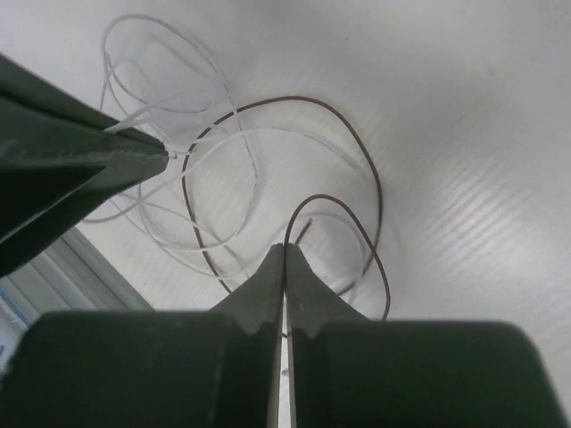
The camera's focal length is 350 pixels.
Between point (556,85) and point (181,85), the more distant from the lens is point (181,85).
Measured in 3D, the distance from point (181,85) to point (556,85) is 7 inches.
Point (194,209) has a depth from the camera of 8 inches.
Point (460,258) appears at a camera distance of 7 inches.
